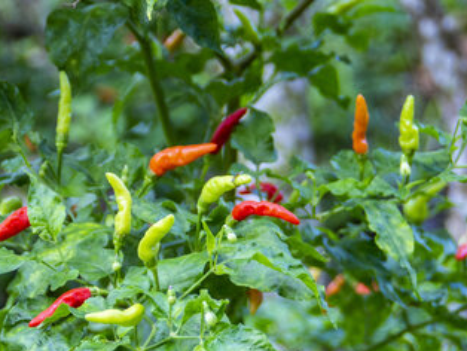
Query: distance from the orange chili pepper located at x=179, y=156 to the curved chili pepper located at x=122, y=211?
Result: About 69 millimetres
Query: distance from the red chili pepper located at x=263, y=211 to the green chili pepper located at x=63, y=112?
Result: About 134 millimetres
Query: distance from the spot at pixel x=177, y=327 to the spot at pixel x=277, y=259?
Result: About 60 millimetres
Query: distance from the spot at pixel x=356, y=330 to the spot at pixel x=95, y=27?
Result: About 302 millimetres
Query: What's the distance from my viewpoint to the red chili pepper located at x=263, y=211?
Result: About 581 millimetres
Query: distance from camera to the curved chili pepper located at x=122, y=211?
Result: About 555 millimetres
